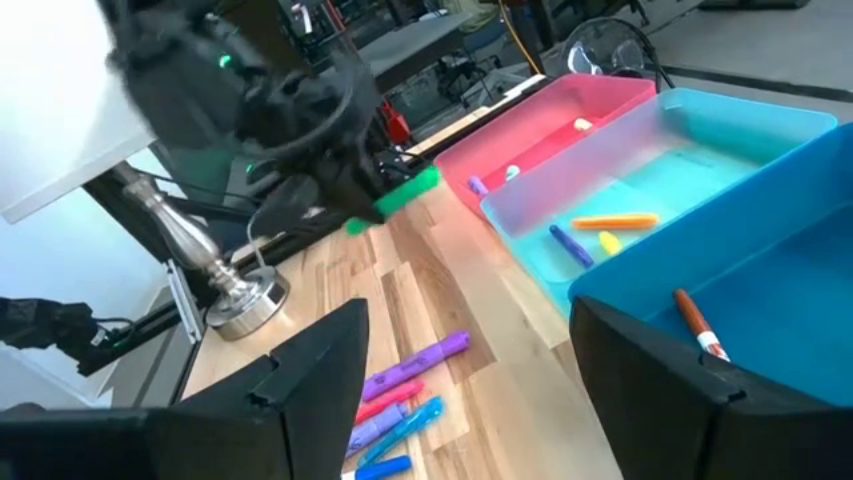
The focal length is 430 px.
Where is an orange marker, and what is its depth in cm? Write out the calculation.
Position in the image: (616, 222)
Opposite edges: (572, 222), (657, 222)
Size in the image = 657 - 572 = 85 px
True size ≈ 8.5 cm
Depth = focal length * true size / size in the image = 430 * 8.5 / 85 = 43.0 cm
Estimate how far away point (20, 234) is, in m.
2.479
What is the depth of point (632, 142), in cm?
48.6
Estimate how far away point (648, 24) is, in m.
3.351
